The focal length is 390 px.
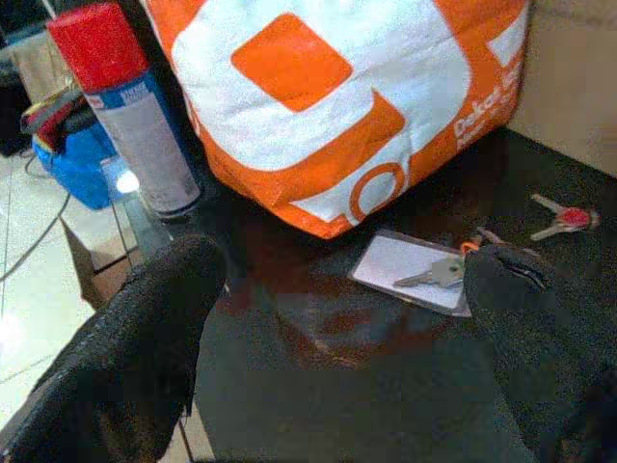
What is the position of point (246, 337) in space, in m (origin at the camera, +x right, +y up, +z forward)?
(-0.051, -0.081, 0.302)

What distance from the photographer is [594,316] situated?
0.065m

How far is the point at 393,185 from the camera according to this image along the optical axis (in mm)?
331

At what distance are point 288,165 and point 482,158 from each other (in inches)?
8.14

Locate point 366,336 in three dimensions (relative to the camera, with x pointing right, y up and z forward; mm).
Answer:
(39, -75, 284)

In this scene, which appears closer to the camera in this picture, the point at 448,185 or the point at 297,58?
the point at 297,58

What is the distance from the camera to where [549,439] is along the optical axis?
2.59 inches

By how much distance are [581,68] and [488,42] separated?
90 millimetres

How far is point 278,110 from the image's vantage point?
264mm

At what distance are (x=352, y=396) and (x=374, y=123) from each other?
18.9cm

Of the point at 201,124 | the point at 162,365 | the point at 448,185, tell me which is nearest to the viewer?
the point at 162,365

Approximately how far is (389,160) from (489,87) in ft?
0.352

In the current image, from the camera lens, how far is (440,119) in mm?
313

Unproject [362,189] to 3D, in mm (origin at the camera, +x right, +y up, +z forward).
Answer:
(40, 34, 317)

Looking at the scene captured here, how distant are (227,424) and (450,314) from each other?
0.555 ft

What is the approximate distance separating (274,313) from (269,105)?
157 millimetres

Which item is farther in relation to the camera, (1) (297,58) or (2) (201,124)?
(2) (201,124)

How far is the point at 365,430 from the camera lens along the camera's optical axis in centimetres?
24.3

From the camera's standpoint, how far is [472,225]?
1.087ft

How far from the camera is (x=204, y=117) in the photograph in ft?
0.944

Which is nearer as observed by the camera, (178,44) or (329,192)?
(178,44)

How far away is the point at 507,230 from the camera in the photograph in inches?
12.71

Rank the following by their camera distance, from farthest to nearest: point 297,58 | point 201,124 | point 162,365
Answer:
point 201,124, point 297,58, point 162,365
